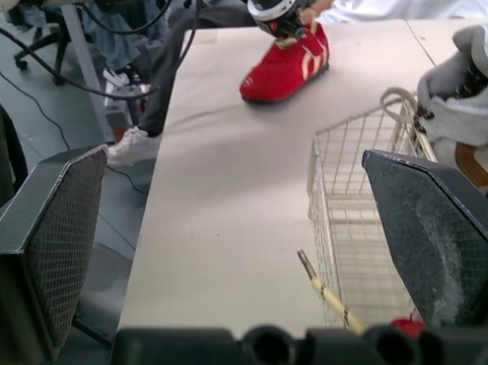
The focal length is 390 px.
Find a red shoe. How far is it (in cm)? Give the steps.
Pixel: (294, 62)
Opposite edges: (271, 47), (301, 88)
Apparent span = √((301 − 271)² + (88 − 47)²) = 51 px
Physical span ≈ 6.6 cm
Distance = focal length × physical span ÷ apparent span = 390 × 6.6 ÷ 51 = 50.5 cm
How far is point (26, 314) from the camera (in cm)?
6.4
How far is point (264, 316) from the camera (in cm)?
29.9
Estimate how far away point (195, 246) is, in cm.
35.8
